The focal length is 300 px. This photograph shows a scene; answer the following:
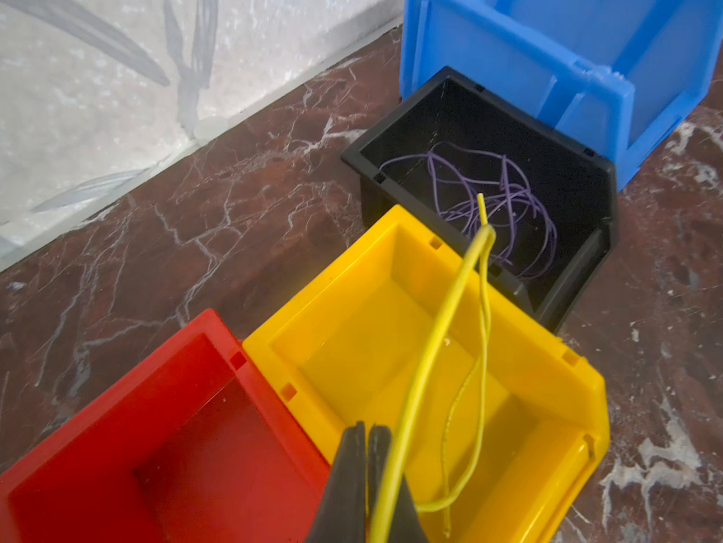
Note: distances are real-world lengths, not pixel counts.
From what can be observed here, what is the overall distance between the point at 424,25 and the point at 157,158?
0.30m

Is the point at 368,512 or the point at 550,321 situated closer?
the point at 368,512

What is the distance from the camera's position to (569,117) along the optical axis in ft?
0.67

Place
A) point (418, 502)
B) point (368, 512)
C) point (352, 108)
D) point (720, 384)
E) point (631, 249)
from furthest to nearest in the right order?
point (352, 108) > point (631, 249) > point (720, 384) > point (418, 502) > point (368, 512)

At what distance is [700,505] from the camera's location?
0.19 metres

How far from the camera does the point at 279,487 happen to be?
0.20m

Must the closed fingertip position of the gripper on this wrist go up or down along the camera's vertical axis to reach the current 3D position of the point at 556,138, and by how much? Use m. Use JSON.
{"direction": "up", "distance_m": 0.137}

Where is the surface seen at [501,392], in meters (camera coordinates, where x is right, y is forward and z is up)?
(0.101, 0.216, -0.081)

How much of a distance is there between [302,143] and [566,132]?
236 mm

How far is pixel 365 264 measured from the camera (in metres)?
0.19

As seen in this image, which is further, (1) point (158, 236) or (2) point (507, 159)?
(1) point (158, 236)

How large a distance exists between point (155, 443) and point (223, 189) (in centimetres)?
20.5

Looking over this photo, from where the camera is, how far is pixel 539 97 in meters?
0.21

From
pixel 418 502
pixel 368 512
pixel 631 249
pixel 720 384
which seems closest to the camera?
pixel 368 512

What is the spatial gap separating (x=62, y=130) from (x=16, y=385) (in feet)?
0.66

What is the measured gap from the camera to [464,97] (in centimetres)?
23.9

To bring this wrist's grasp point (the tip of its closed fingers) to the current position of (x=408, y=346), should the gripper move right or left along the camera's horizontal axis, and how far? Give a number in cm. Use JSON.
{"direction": "right", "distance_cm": 3.4}

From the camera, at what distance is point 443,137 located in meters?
0.28

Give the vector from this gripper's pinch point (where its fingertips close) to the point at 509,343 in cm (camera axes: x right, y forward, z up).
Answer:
(8.5, 8.1, 1.0)

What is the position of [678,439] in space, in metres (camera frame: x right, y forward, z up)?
(0.217, 0.204, -0.108)

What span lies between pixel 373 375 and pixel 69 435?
0.17m

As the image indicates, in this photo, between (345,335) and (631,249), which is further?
(631,249)

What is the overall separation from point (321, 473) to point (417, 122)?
23.5 cm

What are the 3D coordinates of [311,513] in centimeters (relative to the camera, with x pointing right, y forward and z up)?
(-3.1, 19.4, -14.4)

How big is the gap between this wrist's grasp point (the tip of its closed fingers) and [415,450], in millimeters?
131

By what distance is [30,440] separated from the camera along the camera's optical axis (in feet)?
0.72

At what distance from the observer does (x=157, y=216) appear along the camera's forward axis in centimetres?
29.0
